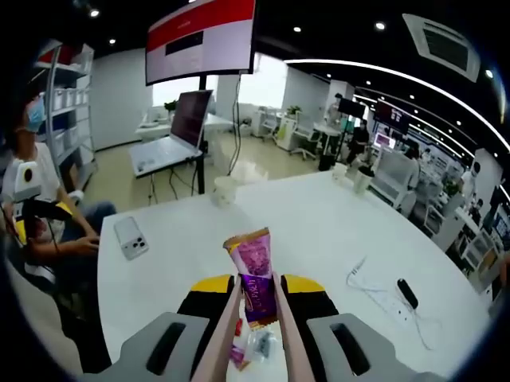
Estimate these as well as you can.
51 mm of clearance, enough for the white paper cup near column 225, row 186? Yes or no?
no
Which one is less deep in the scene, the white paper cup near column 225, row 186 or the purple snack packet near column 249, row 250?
That's the purple snack packet.
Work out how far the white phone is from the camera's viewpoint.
The white phone sits about 341 mm away.
